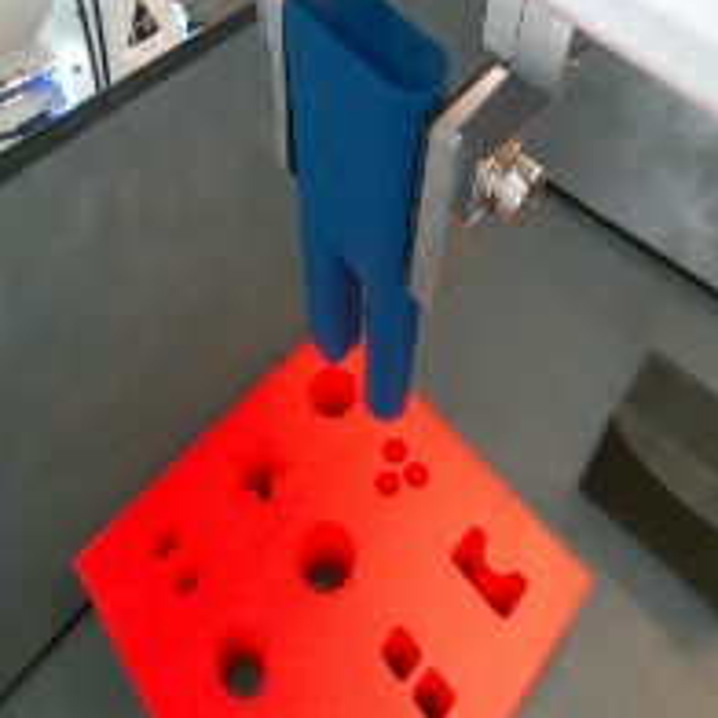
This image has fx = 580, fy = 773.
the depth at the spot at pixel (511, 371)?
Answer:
about 50.2 cm
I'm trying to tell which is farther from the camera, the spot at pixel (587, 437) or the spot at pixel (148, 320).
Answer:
the spot at pixel (587, 437)
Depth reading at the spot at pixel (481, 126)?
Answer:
about 10.9 cm
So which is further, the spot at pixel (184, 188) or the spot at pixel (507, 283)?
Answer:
the spot at pixel (507, 283)
